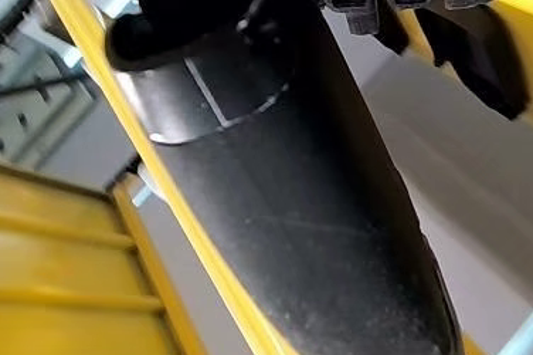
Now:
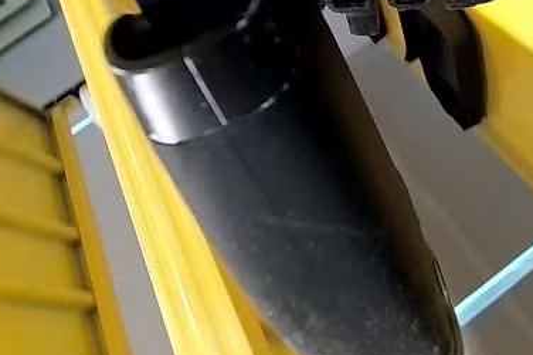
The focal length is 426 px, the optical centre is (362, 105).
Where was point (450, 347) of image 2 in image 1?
on the gripper
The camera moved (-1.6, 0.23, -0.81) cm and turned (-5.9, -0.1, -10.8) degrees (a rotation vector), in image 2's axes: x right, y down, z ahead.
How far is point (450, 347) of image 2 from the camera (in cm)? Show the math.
In image 1: it moves with the camera, so can't triangulate
Depth: about 8.3 cm
